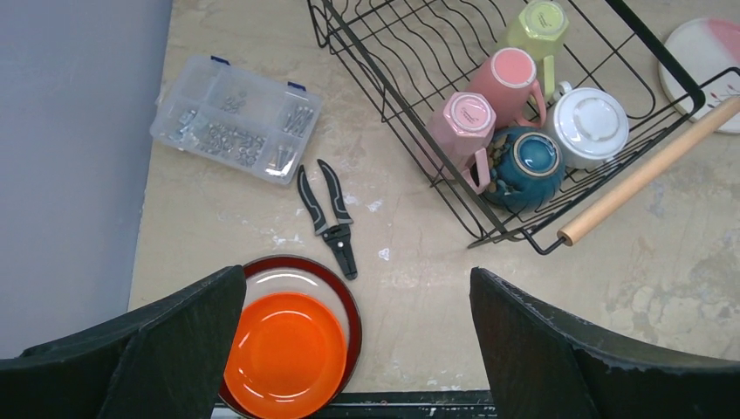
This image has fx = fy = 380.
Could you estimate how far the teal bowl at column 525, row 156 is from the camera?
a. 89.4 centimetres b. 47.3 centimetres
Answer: b.
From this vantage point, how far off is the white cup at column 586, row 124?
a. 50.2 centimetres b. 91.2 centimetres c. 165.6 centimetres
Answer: a.
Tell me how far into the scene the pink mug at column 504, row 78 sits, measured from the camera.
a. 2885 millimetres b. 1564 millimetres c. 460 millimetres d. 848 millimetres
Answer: c.
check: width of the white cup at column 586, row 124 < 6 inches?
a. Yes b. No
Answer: a.
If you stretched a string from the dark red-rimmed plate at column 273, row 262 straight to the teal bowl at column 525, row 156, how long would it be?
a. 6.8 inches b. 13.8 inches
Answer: b.
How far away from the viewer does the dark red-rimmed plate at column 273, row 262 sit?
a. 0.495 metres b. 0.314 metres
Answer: a.
